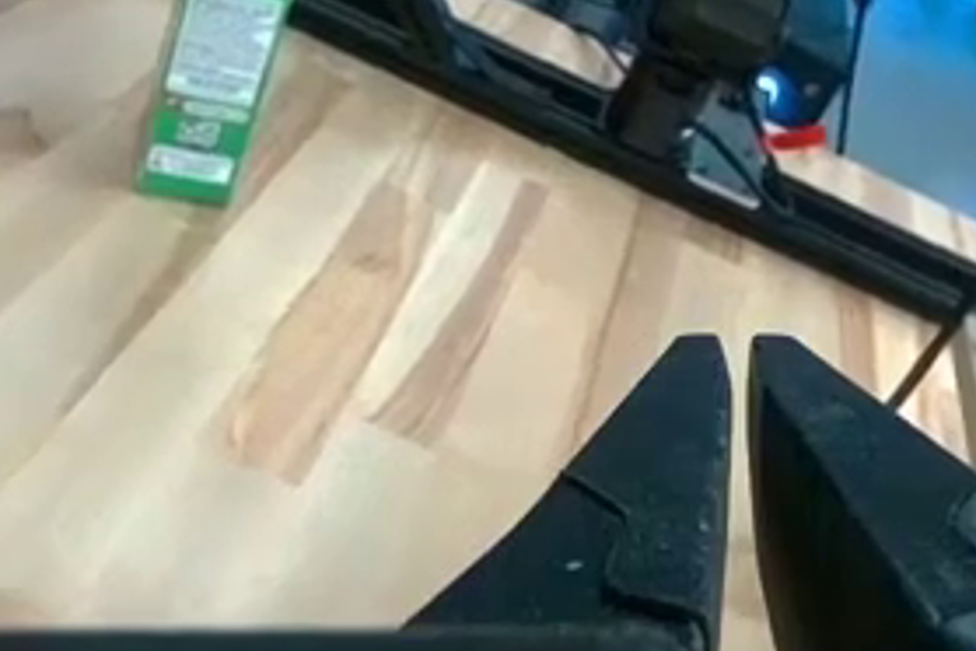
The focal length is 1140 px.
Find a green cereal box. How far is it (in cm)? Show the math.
Position in the image: (232, 1)
Opposite edges: (170, 43), (272, 69)
Size in the image = √((272 − 170)² + (69 − 43)²) = 105 px
Physical size ≈ 4.3 cm
Distance from the camera = focal length × physical size ÷ size in the image = 1140 × 4.3 ÷ 105 = 46.7 cm
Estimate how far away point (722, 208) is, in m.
0.735
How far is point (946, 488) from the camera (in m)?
0.073
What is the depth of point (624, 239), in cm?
67.8
